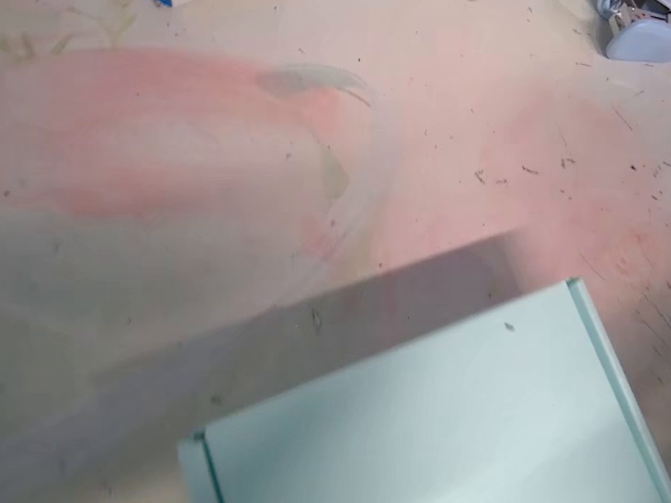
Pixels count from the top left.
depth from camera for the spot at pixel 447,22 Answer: About 26.4 centimeters from the camera.
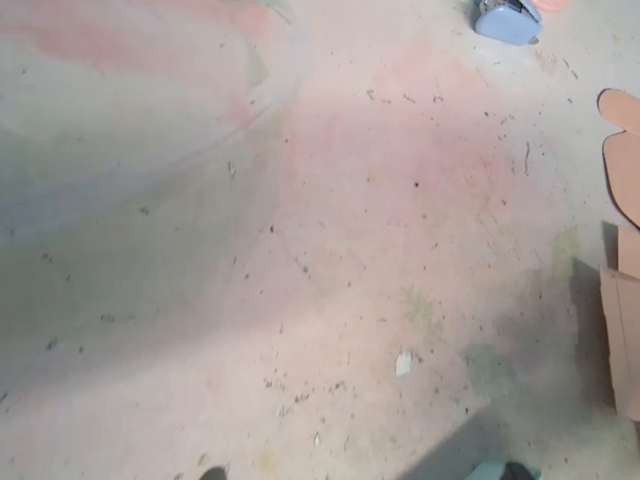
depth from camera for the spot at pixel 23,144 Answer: About 21.2 centimeters from the camera.
